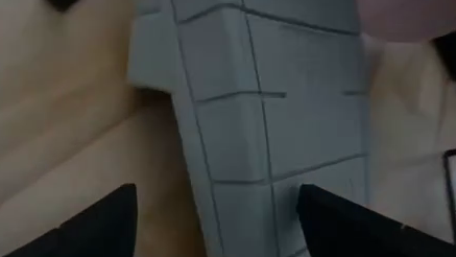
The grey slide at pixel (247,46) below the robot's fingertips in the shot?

no

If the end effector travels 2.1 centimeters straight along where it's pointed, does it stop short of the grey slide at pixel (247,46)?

no

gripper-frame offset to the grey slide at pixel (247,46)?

right by 0.7 centimeters, then up by 4.8 centimeters, then forward by 0.8 centimeters

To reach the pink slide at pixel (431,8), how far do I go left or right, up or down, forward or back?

right by 18.5 centimeters, then up by 6.6 centimeters, then forward by 19.5 centimeters

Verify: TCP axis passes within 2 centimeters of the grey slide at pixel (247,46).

no

